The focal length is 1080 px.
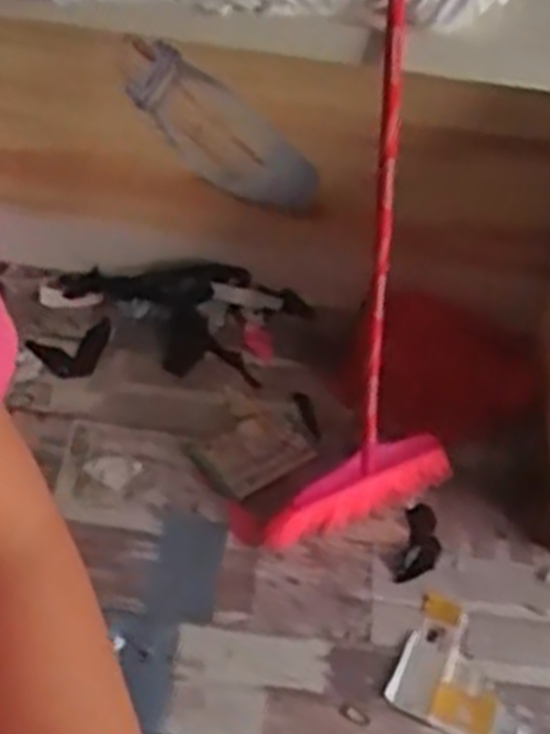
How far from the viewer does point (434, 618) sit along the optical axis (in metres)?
1.605

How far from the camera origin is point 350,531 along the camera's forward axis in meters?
1.692

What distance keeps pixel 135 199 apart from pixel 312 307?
15.15 inches

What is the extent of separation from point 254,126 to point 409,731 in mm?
946

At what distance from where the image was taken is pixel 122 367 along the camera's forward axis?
1871 millimetres

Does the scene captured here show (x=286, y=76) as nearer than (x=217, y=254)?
Yes

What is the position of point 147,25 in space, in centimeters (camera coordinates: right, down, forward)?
(-15.1, -40.3, 125.5)

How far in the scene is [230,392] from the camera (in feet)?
6.045

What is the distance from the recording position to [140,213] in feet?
6.270

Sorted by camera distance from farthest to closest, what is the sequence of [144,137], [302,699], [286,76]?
[144,137]
[286,76]
[302,699]

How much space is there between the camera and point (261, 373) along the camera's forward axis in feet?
6.305

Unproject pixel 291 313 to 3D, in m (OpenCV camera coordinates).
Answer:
(0.031, -0.102, 2.030)

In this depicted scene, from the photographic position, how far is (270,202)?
187.0 cm

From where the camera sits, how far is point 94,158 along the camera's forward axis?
6.069ft

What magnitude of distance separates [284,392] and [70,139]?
571 millimetres

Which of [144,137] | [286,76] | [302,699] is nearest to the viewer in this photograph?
[302,699]

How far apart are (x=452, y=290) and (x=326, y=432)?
1.179 feet

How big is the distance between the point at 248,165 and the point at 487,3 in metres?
0.640

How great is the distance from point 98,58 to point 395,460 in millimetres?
795

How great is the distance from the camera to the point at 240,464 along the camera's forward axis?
1753mm

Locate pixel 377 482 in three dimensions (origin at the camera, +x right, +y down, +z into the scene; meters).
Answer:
(0.158, 0.177, 1.694)

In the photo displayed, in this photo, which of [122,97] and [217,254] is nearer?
[122,97]
